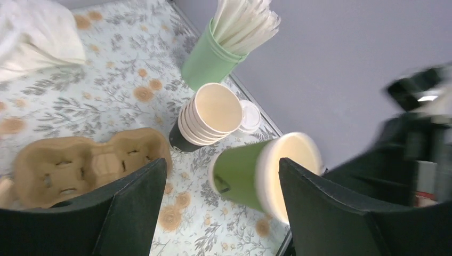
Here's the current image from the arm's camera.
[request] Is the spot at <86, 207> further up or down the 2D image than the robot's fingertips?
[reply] Down
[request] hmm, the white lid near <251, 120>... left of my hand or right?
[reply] right
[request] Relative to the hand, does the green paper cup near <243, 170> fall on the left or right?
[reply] right
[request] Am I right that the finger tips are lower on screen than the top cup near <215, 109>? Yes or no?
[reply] Yes
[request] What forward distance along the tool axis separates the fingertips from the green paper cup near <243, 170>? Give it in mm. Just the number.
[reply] 32
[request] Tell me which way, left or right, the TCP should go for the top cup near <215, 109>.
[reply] left
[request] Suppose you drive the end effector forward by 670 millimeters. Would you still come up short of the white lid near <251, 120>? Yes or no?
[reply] No
